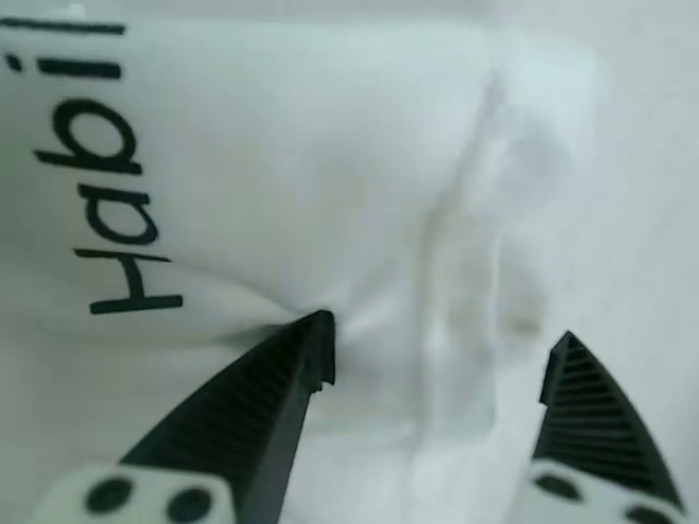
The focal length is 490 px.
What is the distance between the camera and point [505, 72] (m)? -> Approx. 0.10 meters
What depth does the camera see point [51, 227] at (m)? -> Approx. 0.12 meters
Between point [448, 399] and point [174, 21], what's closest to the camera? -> Point [174, 21]
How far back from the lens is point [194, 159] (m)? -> Approx. 0.11 meters
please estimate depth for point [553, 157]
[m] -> Approx. 0.11 meters
